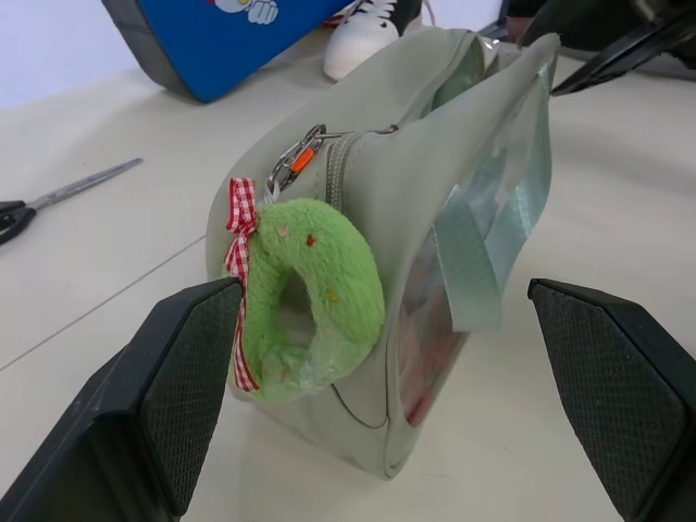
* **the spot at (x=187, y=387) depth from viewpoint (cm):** 7.1
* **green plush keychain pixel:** (x=310, y=294)
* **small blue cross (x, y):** no small blue cross in view
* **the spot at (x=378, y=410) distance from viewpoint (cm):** 15.7
